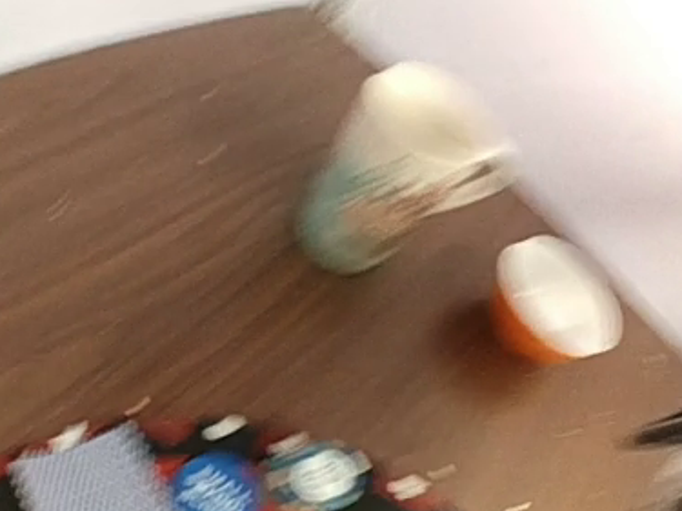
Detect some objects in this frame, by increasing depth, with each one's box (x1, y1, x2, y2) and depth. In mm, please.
white ceramic mug: [298, 62, 517, 273]; 375 mm
orange white bowl: [493, 235, 622, 366]; 539 mm

